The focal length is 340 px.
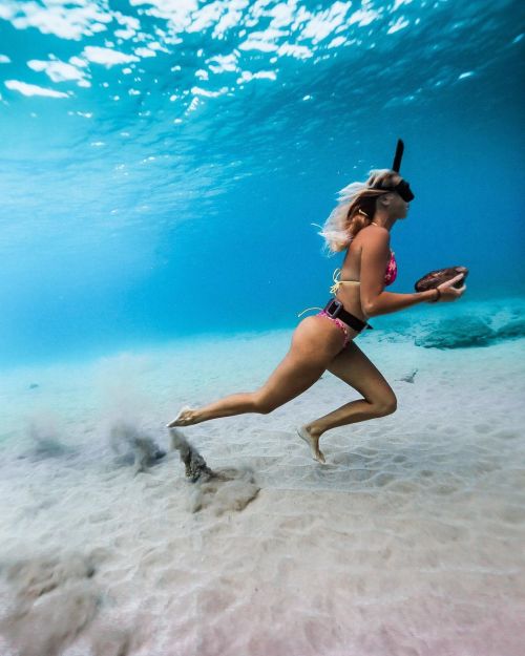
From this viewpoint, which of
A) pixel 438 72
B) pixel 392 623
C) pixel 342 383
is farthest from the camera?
pixel 438 72

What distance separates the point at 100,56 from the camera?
11805 mm

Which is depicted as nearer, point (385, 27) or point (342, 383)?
point (342, 383)

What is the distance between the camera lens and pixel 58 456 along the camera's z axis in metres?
5.69

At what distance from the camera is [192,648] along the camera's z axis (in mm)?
1904

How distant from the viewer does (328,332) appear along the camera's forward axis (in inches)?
118

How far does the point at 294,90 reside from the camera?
1691 centimetres

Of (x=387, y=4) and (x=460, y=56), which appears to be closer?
(x=387, y=4)

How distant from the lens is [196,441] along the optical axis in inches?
218

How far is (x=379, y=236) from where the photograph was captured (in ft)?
8.91

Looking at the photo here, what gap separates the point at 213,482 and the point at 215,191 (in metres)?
31.3

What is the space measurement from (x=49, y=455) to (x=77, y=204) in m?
27.1

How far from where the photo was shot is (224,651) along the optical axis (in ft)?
6.15

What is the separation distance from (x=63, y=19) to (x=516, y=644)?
1528cm

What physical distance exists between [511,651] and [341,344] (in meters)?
2.08

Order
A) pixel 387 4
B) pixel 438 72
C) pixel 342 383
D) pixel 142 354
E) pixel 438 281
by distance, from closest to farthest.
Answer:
pixel 438 281
pixel 342 383
pixel 387 4
pixel 438 72
pixel 142 354

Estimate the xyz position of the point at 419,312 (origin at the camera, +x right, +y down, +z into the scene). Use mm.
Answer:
(11052, -1109, 24156)

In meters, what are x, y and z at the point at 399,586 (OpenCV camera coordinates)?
(0.88, 1.65, 2.19)

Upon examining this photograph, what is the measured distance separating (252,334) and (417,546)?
25097mm

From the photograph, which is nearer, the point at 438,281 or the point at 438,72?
the point at 438,281

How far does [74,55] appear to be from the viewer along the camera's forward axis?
11.5 metres

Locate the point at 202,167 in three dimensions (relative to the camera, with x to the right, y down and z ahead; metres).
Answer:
(-4.26, -11.33, 24.20)

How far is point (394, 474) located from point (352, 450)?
0.83 m
